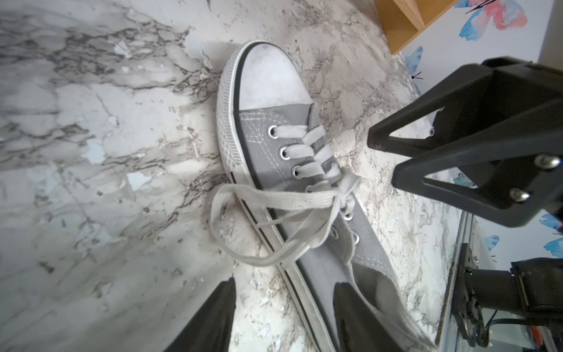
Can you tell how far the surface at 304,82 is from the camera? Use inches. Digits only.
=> 9.2
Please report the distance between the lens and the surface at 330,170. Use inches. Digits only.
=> 5.6
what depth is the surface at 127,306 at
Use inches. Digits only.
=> 3.9
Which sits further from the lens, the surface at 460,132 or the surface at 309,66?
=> surface at 309,66
